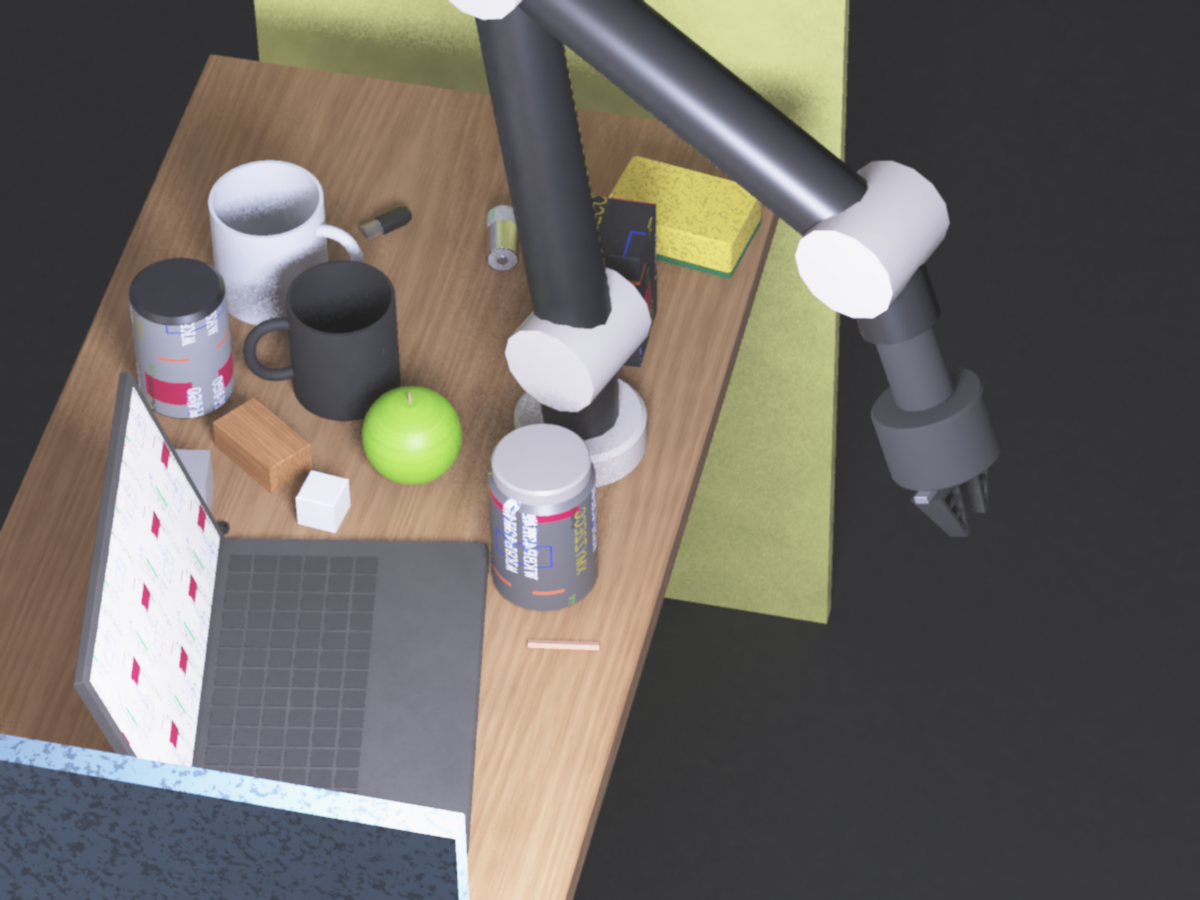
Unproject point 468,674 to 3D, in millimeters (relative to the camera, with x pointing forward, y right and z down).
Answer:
(3521, -96, 165)

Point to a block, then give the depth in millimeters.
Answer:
[262,445], 3666 millimeters

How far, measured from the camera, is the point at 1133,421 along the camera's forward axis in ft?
15.644

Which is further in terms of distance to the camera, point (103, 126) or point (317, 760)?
point (103, 126)

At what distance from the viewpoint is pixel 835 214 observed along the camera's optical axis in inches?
132.47

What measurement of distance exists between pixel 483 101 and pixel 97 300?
1.030m

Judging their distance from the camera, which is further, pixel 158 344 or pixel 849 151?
pixel 849 151

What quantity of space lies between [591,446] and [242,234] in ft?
1.076

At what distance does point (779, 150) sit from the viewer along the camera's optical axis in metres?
3.362

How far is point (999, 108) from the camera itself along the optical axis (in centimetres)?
509.5

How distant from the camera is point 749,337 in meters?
4.336

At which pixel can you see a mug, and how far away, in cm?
[268,235], 384.4 cm

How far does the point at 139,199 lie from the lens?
5.015m

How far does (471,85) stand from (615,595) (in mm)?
751

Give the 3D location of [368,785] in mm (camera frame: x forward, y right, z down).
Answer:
(3449, -166, 241)

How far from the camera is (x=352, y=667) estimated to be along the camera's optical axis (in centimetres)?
352.6

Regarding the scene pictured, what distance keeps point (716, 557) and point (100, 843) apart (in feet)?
5.362

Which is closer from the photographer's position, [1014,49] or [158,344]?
[158,344]

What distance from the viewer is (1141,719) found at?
14.752ft
